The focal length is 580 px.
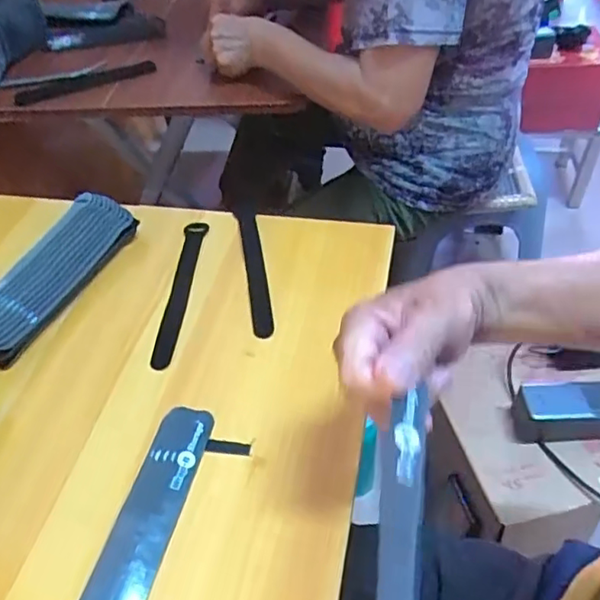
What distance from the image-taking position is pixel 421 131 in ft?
2.66

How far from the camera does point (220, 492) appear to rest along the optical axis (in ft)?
1.39

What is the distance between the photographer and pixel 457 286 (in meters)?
0.37

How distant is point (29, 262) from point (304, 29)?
0.64 meters

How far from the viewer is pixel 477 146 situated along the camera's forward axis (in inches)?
32.13

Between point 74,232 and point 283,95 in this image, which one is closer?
point 74,232

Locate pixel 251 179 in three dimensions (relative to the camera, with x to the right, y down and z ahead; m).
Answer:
(-0.108, -0.269, 1.296)

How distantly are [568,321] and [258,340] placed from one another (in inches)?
9.93

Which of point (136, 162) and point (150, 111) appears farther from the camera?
point (136, 162)

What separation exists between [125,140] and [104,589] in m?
0.72

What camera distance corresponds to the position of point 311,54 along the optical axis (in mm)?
712

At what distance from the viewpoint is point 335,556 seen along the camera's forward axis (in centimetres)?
39.8

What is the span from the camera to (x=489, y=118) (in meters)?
0.81

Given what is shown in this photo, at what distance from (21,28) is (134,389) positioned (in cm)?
71.3

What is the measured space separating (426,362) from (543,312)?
4.51 inches

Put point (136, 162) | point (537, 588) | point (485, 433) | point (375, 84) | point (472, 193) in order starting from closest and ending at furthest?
point (537, 588) → point (375, 84) → point (485, 433) → point (472, 193) → point (136, 162)

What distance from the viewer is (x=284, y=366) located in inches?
19.65

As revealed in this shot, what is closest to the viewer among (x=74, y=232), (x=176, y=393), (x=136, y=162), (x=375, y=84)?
(x=176, y=393)

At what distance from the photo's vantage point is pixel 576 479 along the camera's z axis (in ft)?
2.28

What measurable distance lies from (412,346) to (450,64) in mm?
548

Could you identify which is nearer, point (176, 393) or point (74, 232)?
point (176, 393)

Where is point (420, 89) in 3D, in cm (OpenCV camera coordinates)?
(14.0, -24.6, 68.4)

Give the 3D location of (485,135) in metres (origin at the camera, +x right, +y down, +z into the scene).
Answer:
(0.258, -0.229, 0.815)
